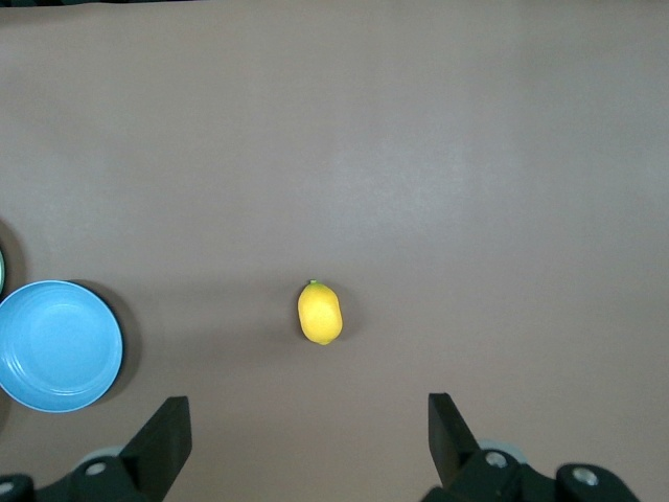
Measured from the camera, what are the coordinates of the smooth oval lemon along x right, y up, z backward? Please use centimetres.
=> (-2.1, -9.7, -55.6)
